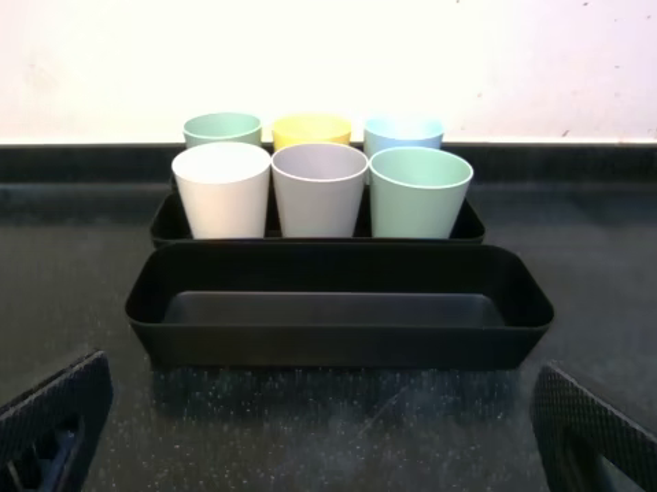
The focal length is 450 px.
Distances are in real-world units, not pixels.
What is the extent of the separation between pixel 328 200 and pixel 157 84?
0.906 feet

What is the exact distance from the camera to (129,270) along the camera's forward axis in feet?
1.208

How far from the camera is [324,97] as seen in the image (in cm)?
49.8

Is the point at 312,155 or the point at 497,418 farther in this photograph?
the point at 312,155

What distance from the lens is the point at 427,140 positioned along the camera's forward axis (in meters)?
0.402

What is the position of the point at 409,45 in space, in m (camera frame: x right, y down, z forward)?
(0.085, -0.212, 0.475)

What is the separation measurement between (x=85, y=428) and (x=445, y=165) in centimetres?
34.2

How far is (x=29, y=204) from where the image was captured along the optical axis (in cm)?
45.8

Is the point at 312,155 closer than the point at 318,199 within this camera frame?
No

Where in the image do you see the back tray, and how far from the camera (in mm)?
[165,222], 372 mm

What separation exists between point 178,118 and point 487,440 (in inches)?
17.34

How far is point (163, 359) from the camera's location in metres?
0.279

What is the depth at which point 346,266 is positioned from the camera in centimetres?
34.1

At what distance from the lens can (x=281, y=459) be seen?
23.8 cm

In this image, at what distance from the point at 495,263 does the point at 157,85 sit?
0.393m

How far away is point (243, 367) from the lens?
0.942 ft

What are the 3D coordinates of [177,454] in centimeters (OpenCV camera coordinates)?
(-8.3, 11.4, 23.7)

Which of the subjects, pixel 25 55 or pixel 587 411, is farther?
pixel 25 55
